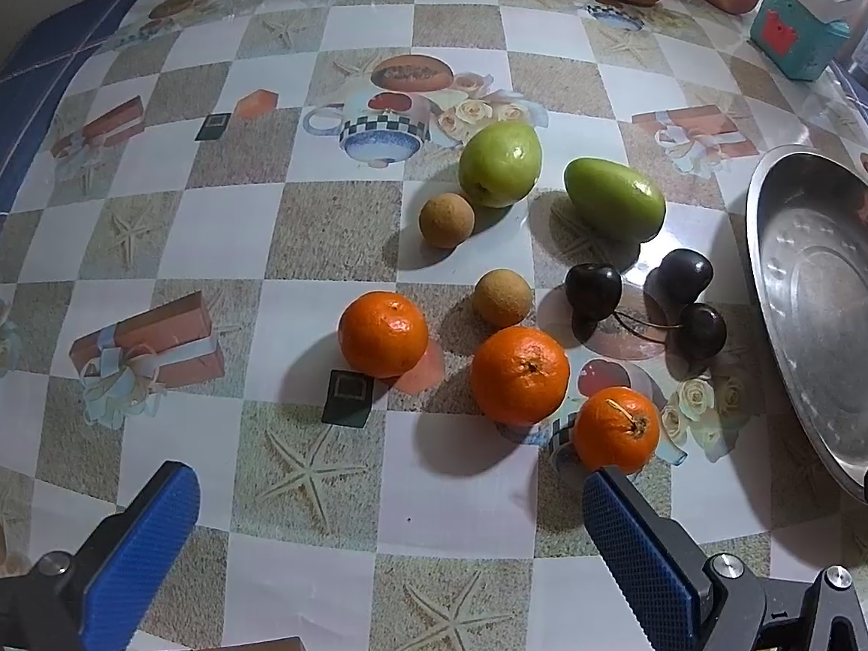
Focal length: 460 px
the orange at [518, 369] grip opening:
39 mm
